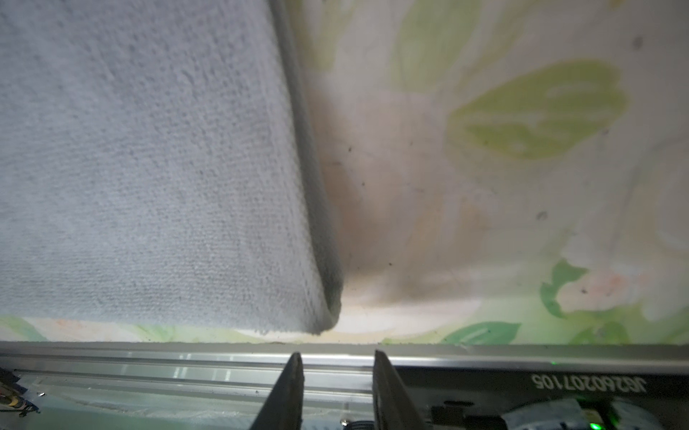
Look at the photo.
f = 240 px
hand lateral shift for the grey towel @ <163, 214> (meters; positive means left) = 0.06
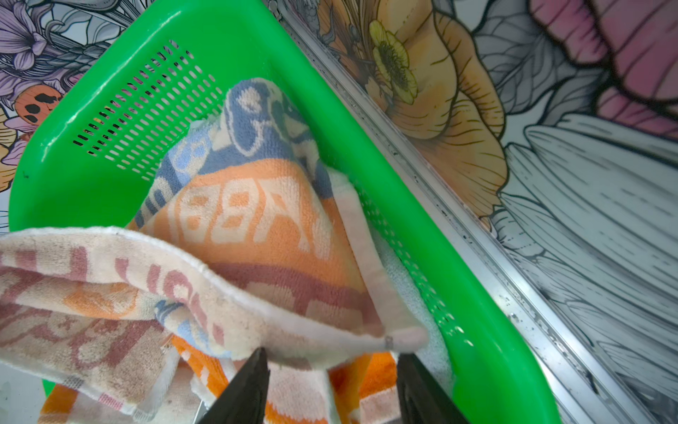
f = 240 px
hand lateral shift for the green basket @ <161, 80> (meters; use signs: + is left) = 0.15
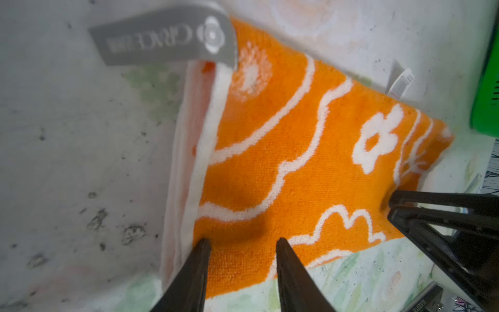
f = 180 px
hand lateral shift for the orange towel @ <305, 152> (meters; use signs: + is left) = -0.04
